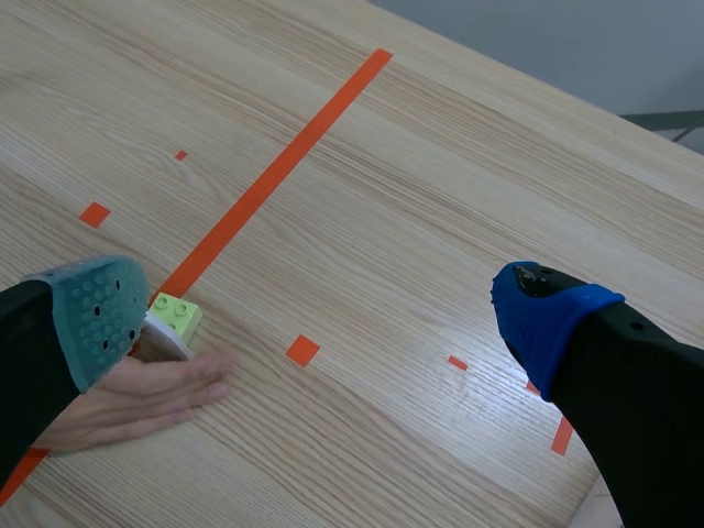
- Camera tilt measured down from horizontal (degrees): 65
